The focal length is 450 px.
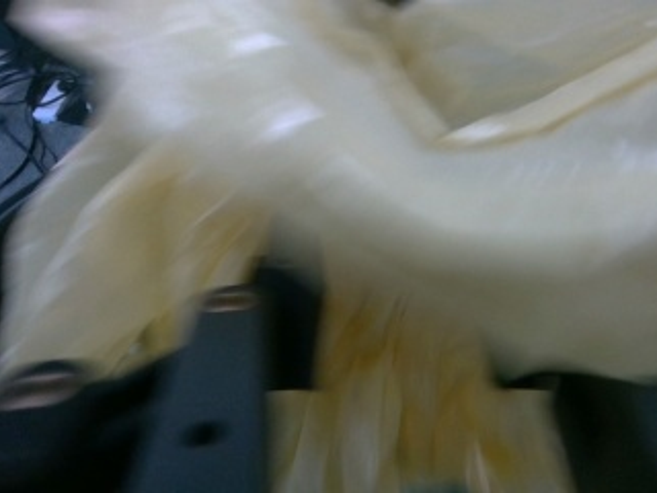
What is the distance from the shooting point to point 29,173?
145.9cm

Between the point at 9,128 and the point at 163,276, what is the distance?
1.860 meters

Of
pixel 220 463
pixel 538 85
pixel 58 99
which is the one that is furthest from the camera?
pixel 58 99

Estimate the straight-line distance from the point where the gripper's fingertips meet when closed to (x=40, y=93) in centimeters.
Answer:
200.5

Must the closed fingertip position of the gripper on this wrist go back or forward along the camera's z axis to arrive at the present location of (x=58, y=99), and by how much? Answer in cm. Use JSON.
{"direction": "forward", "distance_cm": 156.6}

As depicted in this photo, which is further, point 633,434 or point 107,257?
point 107,257

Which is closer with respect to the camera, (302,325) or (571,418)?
(571,418)

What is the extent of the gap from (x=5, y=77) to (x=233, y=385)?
2.183 metres

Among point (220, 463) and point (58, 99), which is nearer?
point (220, 463)

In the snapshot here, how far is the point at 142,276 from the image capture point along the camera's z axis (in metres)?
0.100

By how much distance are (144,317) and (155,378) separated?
0.030 meters

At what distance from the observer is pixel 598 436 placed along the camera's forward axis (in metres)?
0.060

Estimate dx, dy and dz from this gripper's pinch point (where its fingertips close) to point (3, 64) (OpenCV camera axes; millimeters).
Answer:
(-1256, -693, 1707)

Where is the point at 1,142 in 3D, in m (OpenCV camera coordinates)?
(-1.067, -0.340, 1.546)

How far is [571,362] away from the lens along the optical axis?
0.069 metres

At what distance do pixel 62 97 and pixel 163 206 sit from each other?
6.229 ft

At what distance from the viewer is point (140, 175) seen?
0.324ft

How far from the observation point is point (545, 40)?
8.5cm

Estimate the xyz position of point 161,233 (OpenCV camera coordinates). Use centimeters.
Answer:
(-3.6, -0.3, 10.0)

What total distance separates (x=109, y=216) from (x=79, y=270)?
1.3 centimetres

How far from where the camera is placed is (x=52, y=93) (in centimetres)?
169.4

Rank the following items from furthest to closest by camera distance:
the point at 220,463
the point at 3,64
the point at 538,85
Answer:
the point at 3,64
the point at 538,85
the point at 220,463

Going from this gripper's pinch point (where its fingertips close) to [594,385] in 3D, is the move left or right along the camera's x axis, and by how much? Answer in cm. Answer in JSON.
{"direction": "right", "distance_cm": 2.5}

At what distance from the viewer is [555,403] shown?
2.75 inches

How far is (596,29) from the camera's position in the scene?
8.1cm

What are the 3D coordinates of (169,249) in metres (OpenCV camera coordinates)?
(-0.034, 0.001, 0.100)
